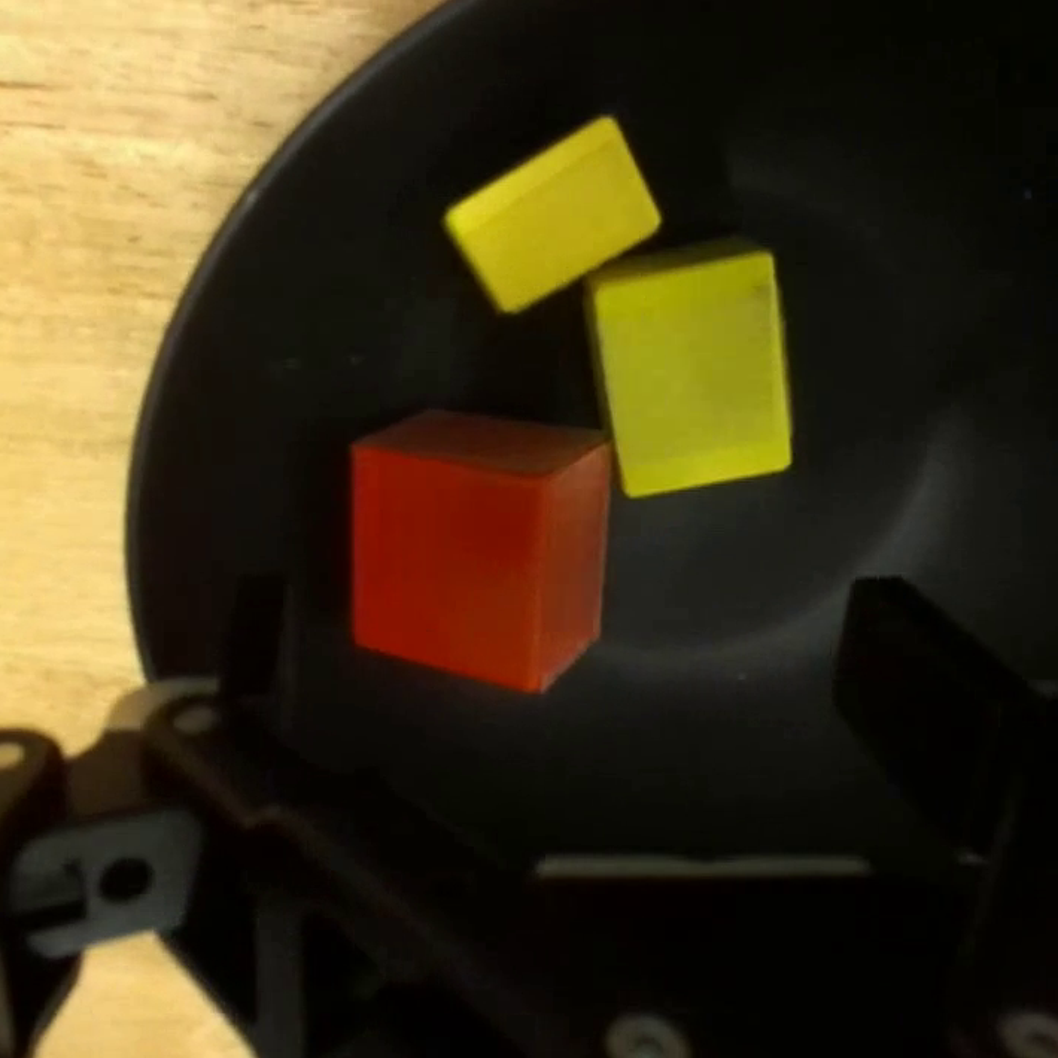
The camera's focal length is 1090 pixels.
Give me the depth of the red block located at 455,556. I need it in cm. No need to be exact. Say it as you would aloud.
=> Seventeen centimetres
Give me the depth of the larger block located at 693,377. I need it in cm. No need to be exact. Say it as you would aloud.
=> Seventeen centimetres
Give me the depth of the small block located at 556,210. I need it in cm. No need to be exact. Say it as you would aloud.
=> Sixteen centimetres
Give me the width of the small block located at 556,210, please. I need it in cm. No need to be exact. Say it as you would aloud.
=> Three centimetres
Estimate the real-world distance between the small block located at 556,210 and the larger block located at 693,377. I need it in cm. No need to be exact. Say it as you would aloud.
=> Three centimetres
